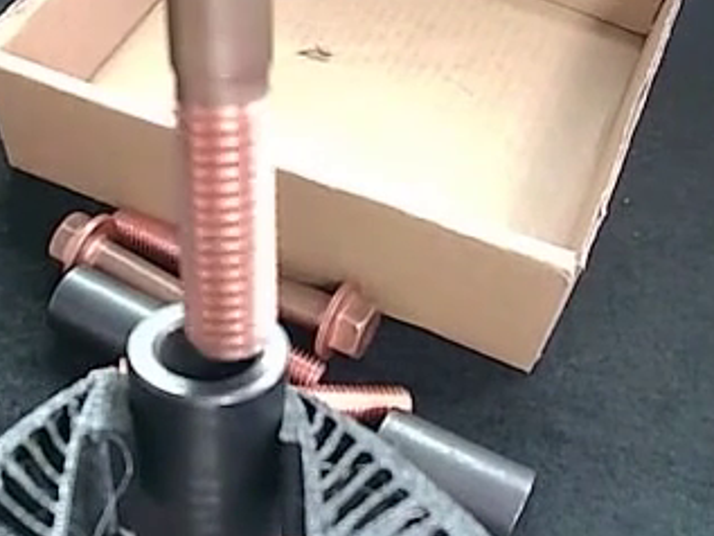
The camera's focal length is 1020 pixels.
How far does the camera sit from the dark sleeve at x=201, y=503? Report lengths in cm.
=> 12.1 centimetres.
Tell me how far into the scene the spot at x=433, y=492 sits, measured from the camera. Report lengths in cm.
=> 10.8 centimetres.
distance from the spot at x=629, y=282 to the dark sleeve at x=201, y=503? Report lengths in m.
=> 0.185 metres.
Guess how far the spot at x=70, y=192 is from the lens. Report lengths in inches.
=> 11.0 inches.
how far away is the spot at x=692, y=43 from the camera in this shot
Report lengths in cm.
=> 34.9 centimetres.
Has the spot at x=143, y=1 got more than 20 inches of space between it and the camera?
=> No.
